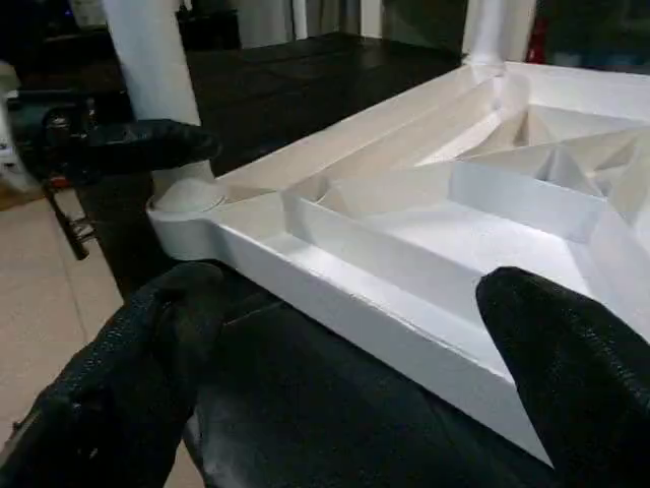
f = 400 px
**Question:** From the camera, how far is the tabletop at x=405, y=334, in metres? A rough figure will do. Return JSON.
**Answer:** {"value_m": 0.18}

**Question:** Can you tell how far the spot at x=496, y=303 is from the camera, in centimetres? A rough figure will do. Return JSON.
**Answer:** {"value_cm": 9}

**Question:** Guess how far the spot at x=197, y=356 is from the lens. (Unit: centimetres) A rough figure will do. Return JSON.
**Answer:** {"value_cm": 8}

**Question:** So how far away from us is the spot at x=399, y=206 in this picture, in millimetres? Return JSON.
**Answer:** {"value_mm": 327}

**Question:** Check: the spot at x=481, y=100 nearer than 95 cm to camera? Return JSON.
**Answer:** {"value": true}

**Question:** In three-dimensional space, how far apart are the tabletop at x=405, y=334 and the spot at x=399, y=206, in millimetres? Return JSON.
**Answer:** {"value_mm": 168}

